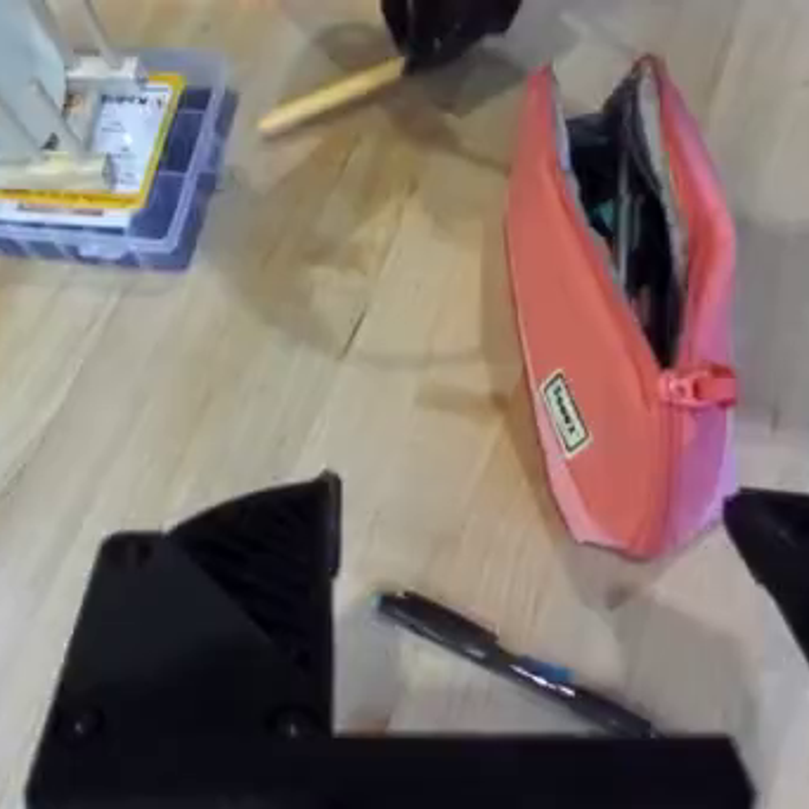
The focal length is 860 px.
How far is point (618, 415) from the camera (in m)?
0.348
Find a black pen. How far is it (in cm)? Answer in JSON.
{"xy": [419, 613], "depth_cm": 39.3}
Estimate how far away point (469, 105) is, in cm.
50.5
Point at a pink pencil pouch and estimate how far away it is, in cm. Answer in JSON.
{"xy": [618, 216], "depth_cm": 42.4}
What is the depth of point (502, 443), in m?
0.426
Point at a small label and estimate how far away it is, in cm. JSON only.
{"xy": [566, 417], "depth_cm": 38.6}
